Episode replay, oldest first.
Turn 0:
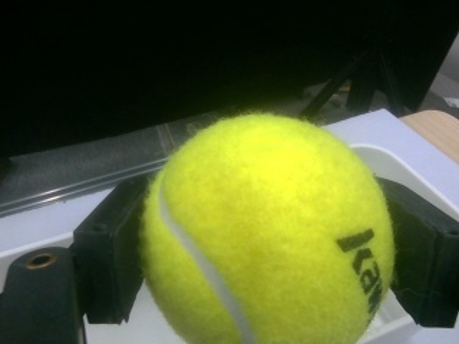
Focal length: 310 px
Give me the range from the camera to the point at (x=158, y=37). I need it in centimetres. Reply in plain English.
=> The camera is separated from the point at (x=158, y=37) by 96.1 cm.
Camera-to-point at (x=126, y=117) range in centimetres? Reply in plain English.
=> Looking through the camera, the point at (x=126, y=117) is about 115.8 cm away.
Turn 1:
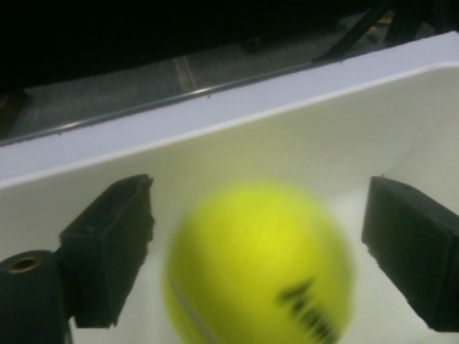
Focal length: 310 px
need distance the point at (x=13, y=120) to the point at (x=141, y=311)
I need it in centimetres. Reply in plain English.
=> Straight-line distance, the point at (x=13, y=120) to the point at (x=141, y=311): 128.8 cm.
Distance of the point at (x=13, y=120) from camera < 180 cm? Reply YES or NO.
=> YES
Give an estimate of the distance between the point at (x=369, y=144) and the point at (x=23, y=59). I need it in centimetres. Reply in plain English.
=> The vector from the point at (x=369, y=144) to the point at (x=23, y=59) has a length of 118.2 cm.
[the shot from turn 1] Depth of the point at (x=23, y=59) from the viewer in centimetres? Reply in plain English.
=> The camera is separated from the point at (x=23, y=59) by 100.8 cm.
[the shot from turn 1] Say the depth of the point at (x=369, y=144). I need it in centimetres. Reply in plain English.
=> The camera sees the point at (x=369, y=144) at a depth of 15.9 cm.
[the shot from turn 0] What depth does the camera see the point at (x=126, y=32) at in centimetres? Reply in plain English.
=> Measured from the camera, the point at (x=126, y=32) is 91.9 cm away.
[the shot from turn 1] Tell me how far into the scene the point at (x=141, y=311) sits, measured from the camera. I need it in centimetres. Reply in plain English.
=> The photo places the point at (x=141, y=311) at a depth of 17.2 cm.
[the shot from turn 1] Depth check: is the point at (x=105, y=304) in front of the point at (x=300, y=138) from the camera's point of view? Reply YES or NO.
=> YES
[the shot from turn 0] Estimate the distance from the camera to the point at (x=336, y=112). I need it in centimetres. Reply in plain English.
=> The range from the camera to the point at (x=336, y=112) is 151.5 cm.
